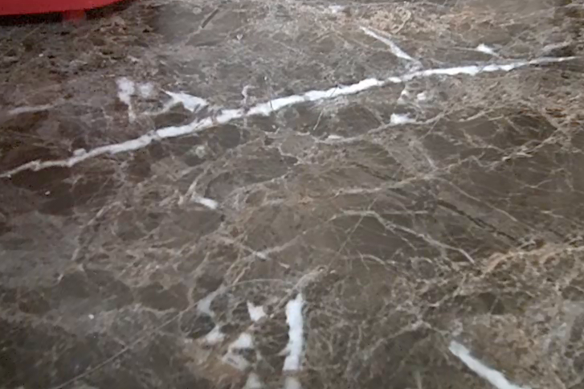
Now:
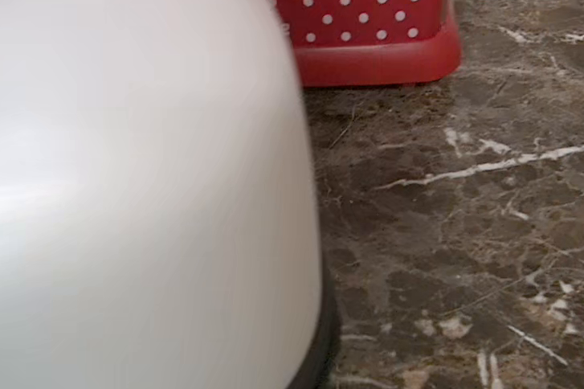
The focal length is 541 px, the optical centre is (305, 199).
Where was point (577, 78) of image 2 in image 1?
[309, 4]
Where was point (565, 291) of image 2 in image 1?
[253, 318]
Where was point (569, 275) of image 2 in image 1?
[263, 290]
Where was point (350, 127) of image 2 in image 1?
out of view
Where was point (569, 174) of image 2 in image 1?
[283, 135]
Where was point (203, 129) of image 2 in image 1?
out of view
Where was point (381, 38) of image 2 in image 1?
out of view
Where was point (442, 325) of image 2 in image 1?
out of view
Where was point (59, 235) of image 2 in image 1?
out of view
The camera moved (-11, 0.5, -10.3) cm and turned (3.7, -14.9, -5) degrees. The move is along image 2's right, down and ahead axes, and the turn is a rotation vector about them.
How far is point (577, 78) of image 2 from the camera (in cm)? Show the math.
Match in image 1: (309, 4)
Lens distortion: small, but non-square pixels can throw off triangulation
Depth ≈ 39.3 cm
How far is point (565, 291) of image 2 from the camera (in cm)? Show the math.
Match in image 1: (253, 318)
Lens distortion: small, but non-square pixels can throw off triangulation
Depth ≈ 28.5 cm
